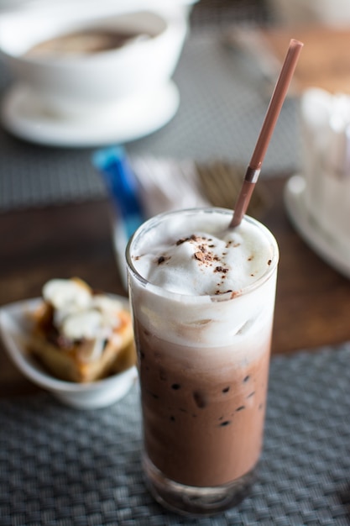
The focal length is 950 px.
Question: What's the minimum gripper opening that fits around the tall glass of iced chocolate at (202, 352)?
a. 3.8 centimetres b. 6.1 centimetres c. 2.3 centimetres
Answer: b

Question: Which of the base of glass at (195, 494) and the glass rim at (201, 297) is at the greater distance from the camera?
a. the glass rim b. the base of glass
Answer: b

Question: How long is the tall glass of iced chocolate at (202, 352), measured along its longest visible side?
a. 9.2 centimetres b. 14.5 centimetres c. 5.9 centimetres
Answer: b

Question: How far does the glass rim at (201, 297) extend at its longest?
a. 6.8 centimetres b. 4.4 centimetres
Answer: a

